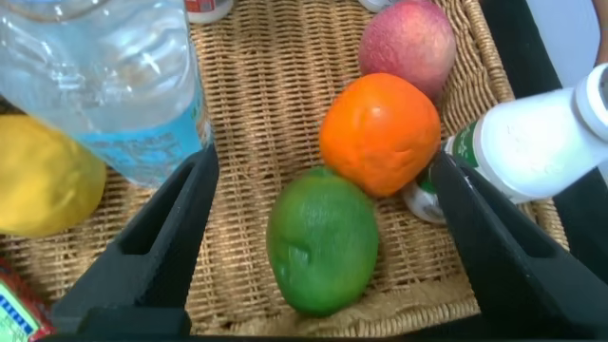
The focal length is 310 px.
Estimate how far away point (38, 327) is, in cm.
16.3
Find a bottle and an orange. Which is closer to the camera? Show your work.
Bottle: pixel (535, 143), depth ~ 12.6 cm
Orange: pixel (381, 127), depth ~ 16.9 cm
Depths: 12.6 < 16.9
Answer: bottle
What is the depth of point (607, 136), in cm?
10.6
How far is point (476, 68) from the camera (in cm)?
22.7
